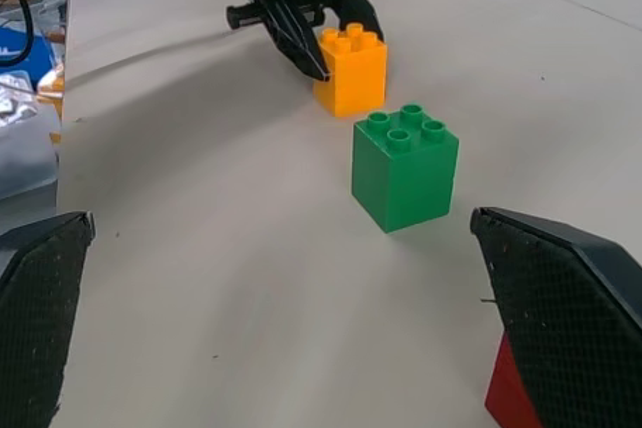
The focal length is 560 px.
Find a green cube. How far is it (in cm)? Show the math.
Location: (403, 149)
Edge pixels: (405, 106), (405, 225)
Apparent size = 225 - 106 = 119 px
True size ≈ 5.0 cm
Distance from the camera = focal length × true size / apparent size = 560 × 5.0 / 119 = 23.5 cm
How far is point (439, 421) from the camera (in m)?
0.162
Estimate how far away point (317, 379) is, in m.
0.178
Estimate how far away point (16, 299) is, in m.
0.071
